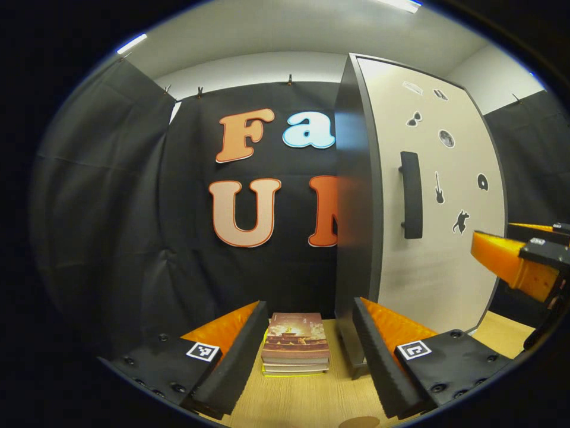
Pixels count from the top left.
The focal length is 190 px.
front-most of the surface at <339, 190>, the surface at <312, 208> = The surface at <339, 190>
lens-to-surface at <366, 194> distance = 31cm
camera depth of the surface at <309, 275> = 73cm
